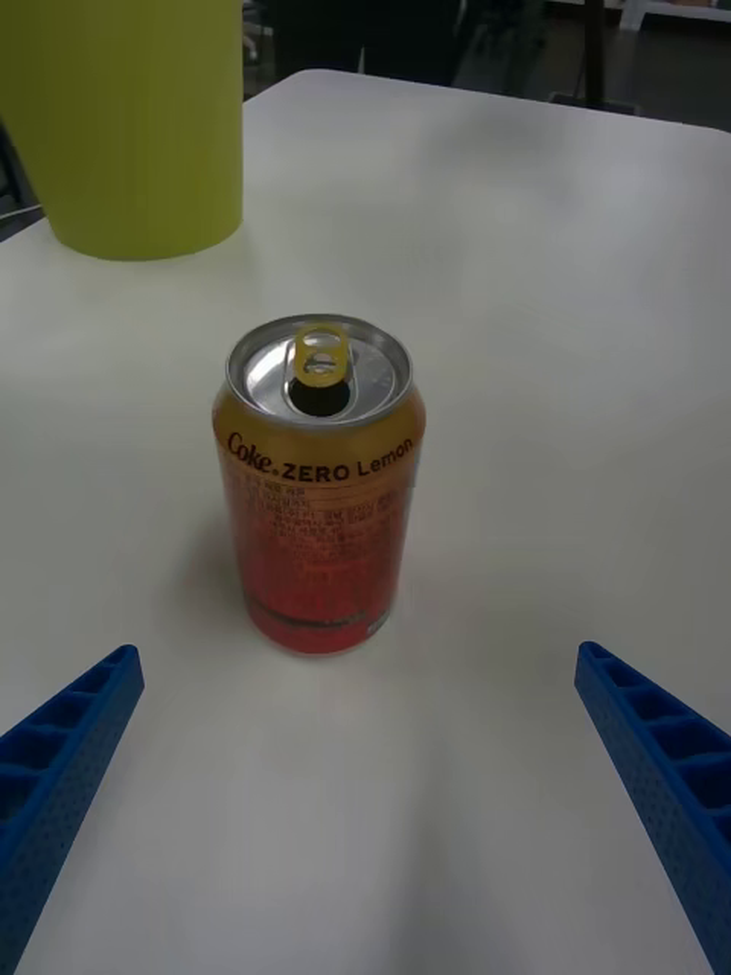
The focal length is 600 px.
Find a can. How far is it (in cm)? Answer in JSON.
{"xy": [319, 448], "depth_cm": 16.2}
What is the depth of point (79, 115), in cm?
38.7
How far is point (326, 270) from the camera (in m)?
0.466
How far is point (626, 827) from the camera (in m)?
0.205
